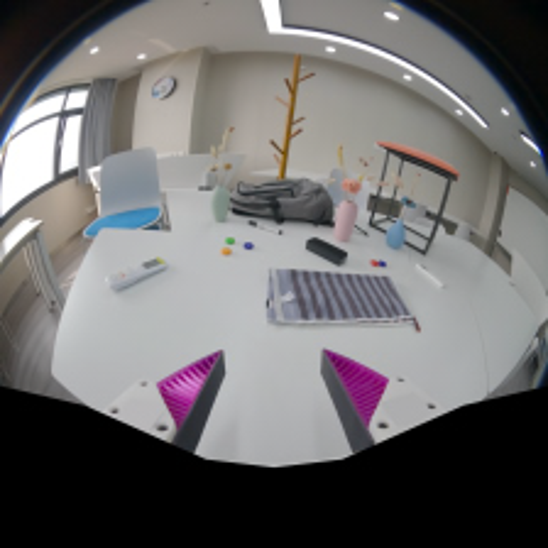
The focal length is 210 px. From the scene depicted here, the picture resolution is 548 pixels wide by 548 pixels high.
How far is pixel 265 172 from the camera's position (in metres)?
2.224

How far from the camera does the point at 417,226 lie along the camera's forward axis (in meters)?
1.263

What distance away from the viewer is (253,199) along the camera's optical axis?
0.830m

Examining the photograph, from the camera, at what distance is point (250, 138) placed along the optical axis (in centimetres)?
238.6

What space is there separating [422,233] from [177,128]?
9.074 feet

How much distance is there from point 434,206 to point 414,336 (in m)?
3.510

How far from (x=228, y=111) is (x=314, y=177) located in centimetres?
147.0

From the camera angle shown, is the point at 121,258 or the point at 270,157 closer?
the point at 121,258

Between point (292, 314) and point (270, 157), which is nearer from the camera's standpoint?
point (292, 314)

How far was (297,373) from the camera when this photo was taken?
30.9cm

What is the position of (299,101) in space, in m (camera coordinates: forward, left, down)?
(2.075, -0.328, -2.218)

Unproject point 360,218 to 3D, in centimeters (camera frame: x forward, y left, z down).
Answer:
(110.8, -48.5, -30.5)

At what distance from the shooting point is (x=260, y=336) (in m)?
0.365

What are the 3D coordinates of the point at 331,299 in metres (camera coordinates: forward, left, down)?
(0.460, -0.126, 0.058)

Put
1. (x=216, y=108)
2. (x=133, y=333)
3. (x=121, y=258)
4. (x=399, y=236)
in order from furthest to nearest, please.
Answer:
(x=216, y=108) > (x=399, y=236) > (x=121, y=258) > (x=133, y=333)

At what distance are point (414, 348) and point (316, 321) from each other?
0.750 feet

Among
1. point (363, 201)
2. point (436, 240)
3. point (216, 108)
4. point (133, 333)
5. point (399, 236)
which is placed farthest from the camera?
point (216, 108)

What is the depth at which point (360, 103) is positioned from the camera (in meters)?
1.984

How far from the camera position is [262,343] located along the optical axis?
351 millimetres

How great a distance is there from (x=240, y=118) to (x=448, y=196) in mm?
3509

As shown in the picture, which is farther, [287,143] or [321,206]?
[287,143]

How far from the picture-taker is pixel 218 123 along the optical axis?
7.403 ft

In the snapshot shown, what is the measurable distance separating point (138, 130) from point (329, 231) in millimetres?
2886
